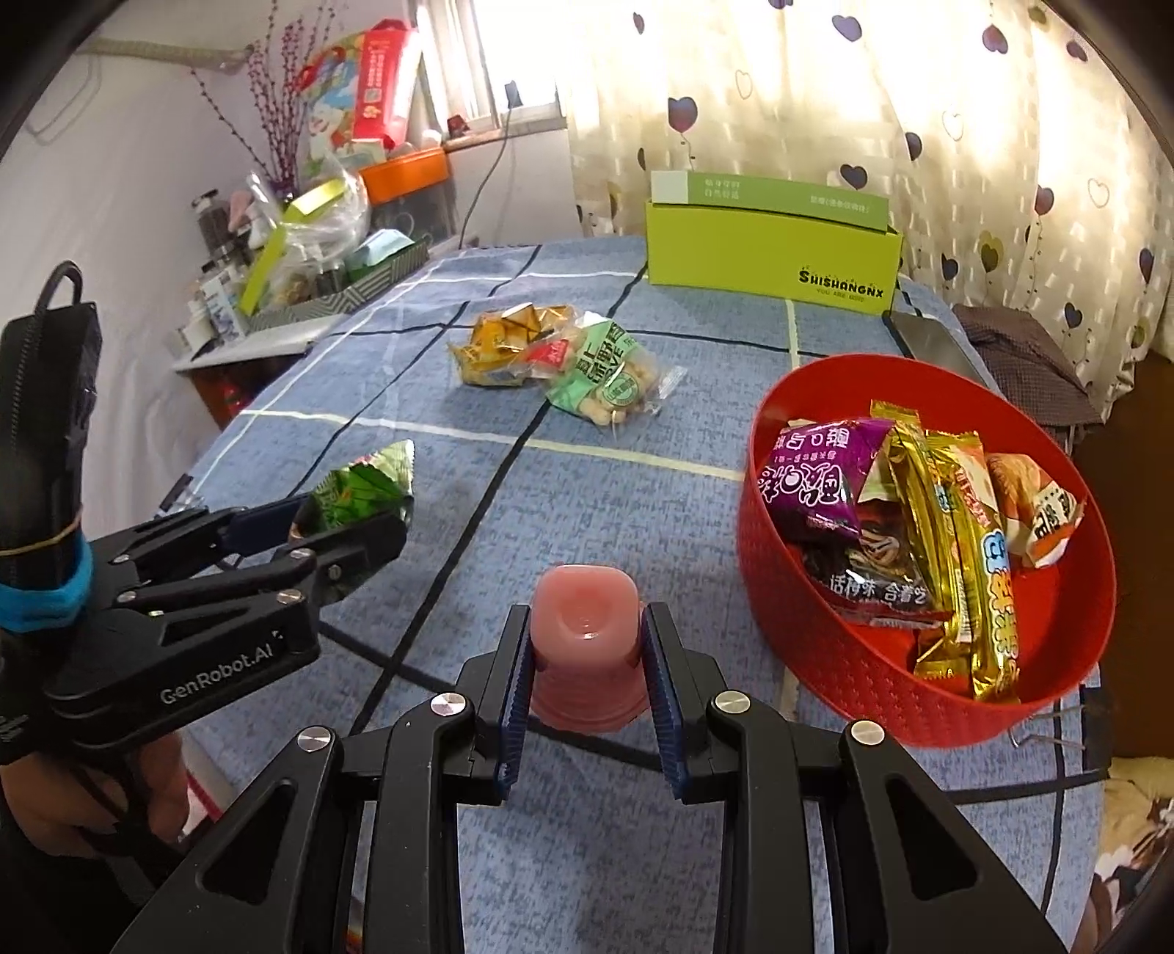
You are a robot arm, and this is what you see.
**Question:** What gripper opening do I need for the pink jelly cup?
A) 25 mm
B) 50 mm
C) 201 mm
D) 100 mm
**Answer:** A)

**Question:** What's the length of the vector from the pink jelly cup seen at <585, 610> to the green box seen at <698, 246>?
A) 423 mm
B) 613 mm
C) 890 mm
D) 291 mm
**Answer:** A)

